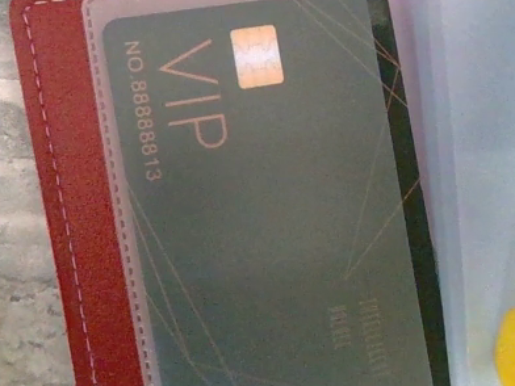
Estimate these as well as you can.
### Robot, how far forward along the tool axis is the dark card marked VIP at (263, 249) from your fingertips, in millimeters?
7 millimeters

